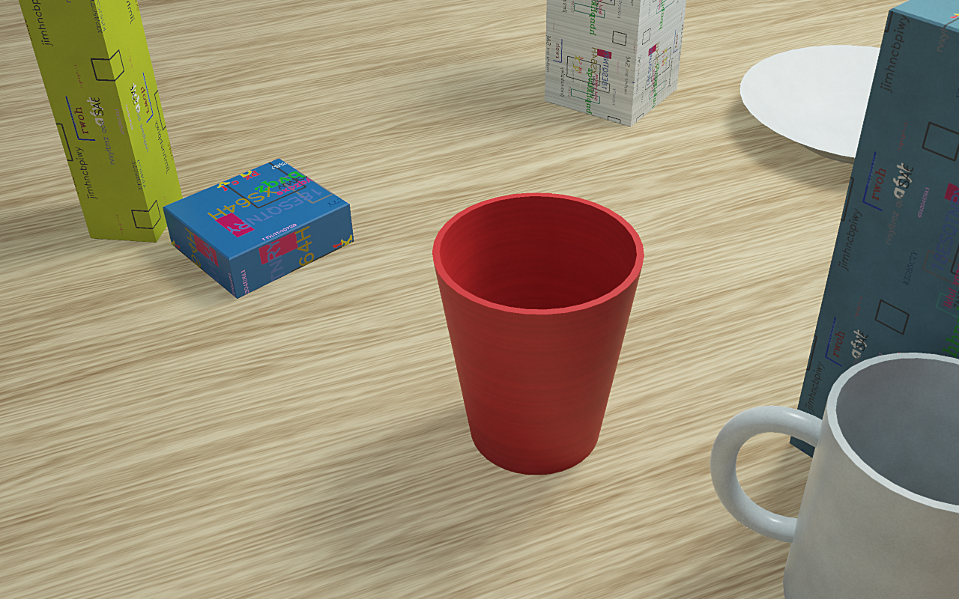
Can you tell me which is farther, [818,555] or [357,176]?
[357,176]

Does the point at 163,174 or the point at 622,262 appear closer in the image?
the point at 622,262

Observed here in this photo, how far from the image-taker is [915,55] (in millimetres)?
350

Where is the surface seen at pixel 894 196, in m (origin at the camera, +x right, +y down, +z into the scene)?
(0.152, -0.038, 0.379)

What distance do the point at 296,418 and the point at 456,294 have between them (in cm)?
13.5

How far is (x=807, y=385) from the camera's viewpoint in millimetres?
453

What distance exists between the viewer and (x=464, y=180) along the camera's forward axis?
0.668 m

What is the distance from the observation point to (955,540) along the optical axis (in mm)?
330

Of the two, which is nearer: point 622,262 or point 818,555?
point 818,555

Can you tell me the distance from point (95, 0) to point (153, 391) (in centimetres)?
20.1

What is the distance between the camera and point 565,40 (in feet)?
2.341

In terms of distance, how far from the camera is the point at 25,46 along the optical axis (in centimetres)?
84.8

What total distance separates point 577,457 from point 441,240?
0.118 meters

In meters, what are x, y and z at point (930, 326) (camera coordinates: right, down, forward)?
(0.170, 0.010, 0.390)

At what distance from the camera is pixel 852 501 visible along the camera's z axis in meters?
0.346

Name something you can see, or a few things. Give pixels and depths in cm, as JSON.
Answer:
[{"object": "cup", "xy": [536, 355], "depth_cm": 40.9}]

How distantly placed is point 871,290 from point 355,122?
425mm

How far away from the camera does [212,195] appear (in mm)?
607
